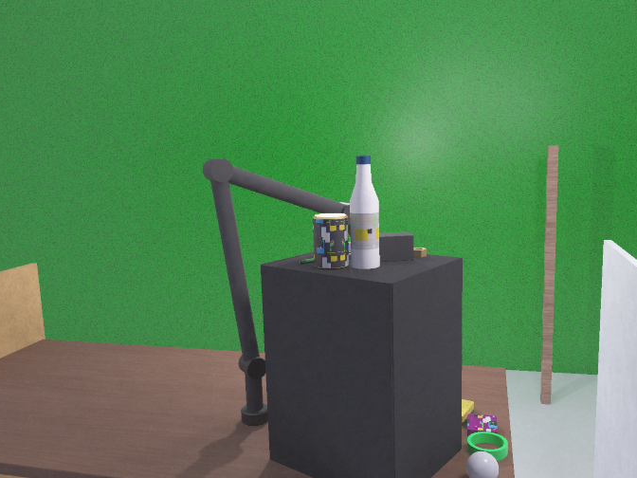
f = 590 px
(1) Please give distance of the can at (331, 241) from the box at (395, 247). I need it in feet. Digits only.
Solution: 0.5
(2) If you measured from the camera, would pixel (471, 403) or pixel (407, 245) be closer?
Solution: pixel (407, 245)
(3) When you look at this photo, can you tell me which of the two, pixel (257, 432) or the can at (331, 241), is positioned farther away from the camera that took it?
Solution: pixel (257, 432)
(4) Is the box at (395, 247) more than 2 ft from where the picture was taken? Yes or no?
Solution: yes
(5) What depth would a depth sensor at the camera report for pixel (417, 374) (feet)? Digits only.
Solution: 3.9
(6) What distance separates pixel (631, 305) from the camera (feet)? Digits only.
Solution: 4.5
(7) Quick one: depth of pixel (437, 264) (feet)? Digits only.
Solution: 4.1
